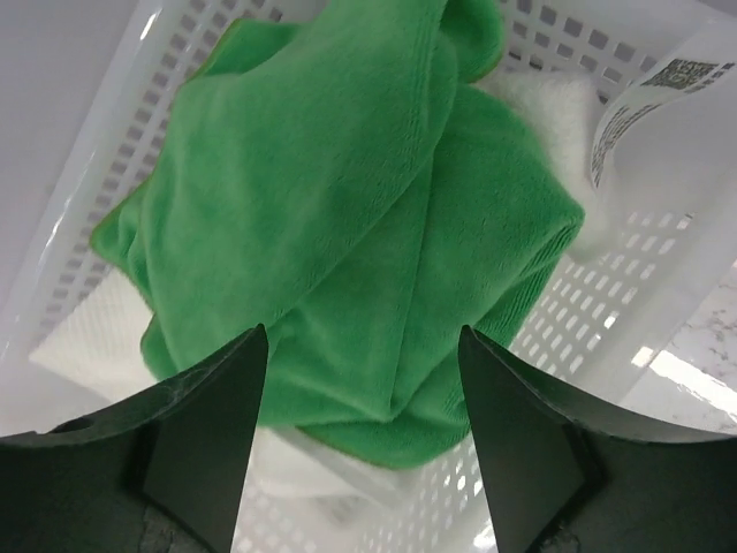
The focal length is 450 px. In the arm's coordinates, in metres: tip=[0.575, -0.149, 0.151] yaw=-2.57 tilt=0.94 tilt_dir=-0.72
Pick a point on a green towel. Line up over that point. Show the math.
Green towel: at (341, 196)
Where the gripper would land: (398, 329)
Error right in the image ~ -0.013 m
Error up in the image ~ 0.051 m
Image right, in the arm's axes = (cos(yaw), sin(yaw)) = (cos(-2.57), sin(-2.57)) = (-0.841, -0.541)
Image up, in the arm's axes = (-sin(yaw), cos(yaw)) = (0.541, -0.841)
Move = error right * image right + error up * image up = -0.013 * (-0.841, -0.541) + 0.051 * (0.541, -0.841) = (0.039, -0.036) m
Target = tip + move = (0.575, -0.149) + (0.039, -0.036) = (0.614, -0.185) m
Distance to move = sqrt(0.039**2 + (-0.036)**2) = 0.053 m
Lined up before the move (within 0.02 m)? 0.053 >= 0.02, so no
